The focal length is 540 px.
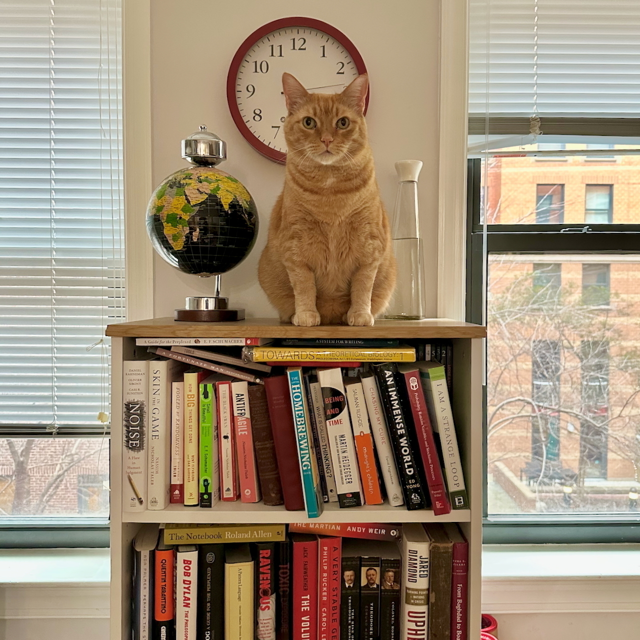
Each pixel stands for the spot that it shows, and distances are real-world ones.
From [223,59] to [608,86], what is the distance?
0.97m

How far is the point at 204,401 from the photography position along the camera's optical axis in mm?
1018

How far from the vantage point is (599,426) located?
1.50m

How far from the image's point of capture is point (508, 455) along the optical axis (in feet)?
4.93

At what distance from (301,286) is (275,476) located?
37 cm

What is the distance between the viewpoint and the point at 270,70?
1306 mm

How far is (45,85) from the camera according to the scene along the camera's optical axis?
1.35 m

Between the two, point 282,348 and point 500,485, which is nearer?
point 282,348

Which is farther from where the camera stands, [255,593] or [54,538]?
[54,538]

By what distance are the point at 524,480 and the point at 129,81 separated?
4.82 ft

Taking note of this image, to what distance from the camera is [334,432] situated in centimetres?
101

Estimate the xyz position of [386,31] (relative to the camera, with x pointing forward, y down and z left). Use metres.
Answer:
(1.32, -0.71, -0.16)

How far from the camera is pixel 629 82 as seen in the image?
4.47ft

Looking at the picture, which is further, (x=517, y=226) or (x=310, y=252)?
(x=517, y=226)

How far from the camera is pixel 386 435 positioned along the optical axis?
1.02 metres

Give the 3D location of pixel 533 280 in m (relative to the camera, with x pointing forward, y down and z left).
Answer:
(1.48, -0.11, -0.59)

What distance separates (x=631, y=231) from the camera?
4.76 ft

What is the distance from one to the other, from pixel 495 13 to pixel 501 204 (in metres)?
0.47

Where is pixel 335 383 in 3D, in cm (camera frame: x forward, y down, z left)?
(100, 12, -3)

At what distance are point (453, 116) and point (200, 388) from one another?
89cm

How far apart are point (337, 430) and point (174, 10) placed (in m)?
1.08
